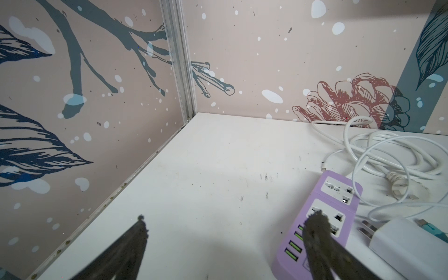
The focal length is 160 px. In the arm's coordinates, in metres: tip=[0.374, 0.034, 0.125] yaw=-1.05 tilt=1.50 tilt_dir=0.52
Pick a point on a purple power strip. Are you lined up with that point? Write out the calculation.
Purple power strip: at (341, 208)
Where the gripper would land if lowered vertically: below the image
Error right in the image ≈ 0.146 m
Error up in the image ≈ 0.067 m
Image right, in the arm's axes = (cos(yaw), sin(yaw)) = (cos(-1.05), sin(-1.05)) = (0.498, -0.867)
Image up, in the arm's axes = (-sin(yaw), cos(yaw)) = (0.867, 0.498)
Move = error right × image right + error up × image up = 0.146 × (0.498, -0.867) + 0.067 × (0.867, 0.498) = (0.131, -0.093) m
Target = tip + move = (0.374, 0.034) + (0.131, -0.093) = (0.505, -0.059) m
Distance to move = √(0.131² + (-0.093)²) = 0.161 m
Lined up (within 0.02 m)? 0.161 ≥ 0.02, so no
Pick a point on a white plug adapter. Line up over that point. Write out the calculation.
White plug adapter: at (407, 242)
Where the gripper would land if lowered vertically: below the image
Error right in the image ≈ 0.194 m
Error up in the image ≈ 0.031 m
Image right, in the arm's axes = (cos(yaw), sin(yaw)) = (cos(-1.05), sin(-1.05)) = (0.498, -0.867)
Image up, in the arm's axes = (-sin(yaw), cos(yaw)) = (0.867, 0.498)
Move = error right × image right + error up × image up = 0.194 × (0.498, -0.867) + 0.031 × (0.867, 0.498) = (0.123, -0.153) m
Target = tip + move = (0.374, 0.034) + (0.123, -0.153) = (0.497, -0.119) m
Distance to move = √(0.123² + (-0.153)²) = 0.196 m
Lined up already (within 0.02 m)? 0.196 ≥ 0.02, so no
